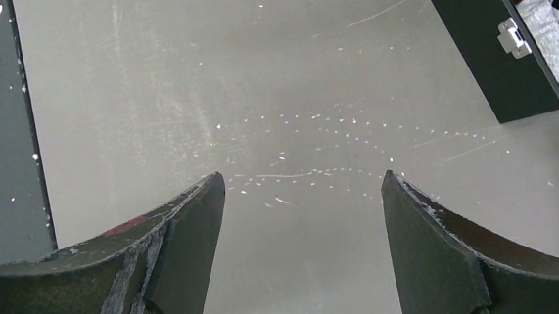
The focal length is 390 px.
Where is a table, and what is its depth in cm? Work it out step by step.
Position in the image: (197, 40)
Edge pixels: (37, 128), (547, 128)
Size in the image = 547 - 37 = 510 px
Actual size: about 44.1 cm
Distance from the camera = focal length * actual size / size in the image = 390 * 44.1 / 510 = 33.7 cm
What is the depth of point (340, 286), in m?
0.310
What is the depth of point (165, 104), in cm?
30.8
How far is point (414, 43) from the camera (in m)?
0.354
